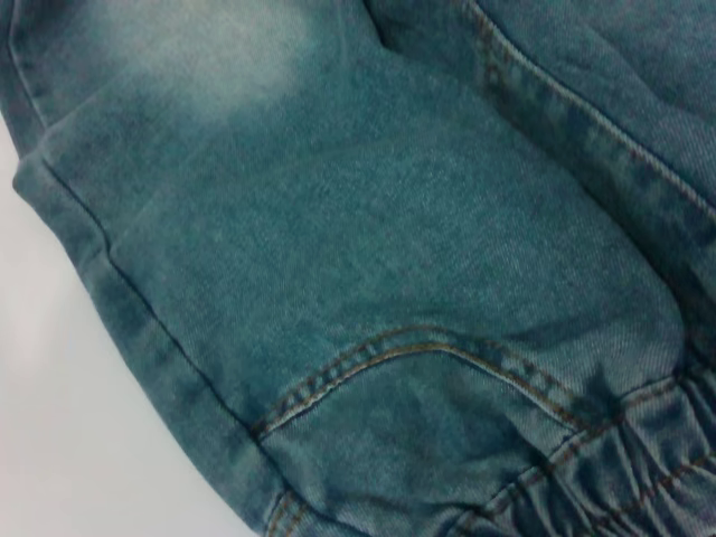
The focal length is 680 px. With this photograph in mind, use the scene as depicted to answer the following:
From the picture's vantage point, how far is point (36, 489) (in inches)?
10.47

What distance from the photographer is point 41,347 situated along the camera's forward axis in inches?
11.31

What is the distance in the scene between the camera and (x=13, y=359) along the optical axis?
11.34 inches

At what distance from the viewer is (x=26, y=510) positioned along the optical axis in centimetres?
26.4

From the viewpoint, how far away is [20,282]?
0.986 ft

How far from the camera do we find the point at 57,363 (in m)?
0.28

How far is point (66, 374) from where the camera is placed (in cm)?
28.0

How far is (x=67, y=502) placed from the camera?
0.26 metres

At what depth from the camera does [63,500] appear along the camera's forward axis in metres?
0.26

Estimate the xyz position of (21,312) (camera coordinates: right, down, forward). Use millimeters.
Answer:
(-149, 18, 296)

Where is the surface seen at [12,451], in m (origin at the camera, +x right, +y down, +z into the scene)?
(-0.141, 0.073, 0.273)
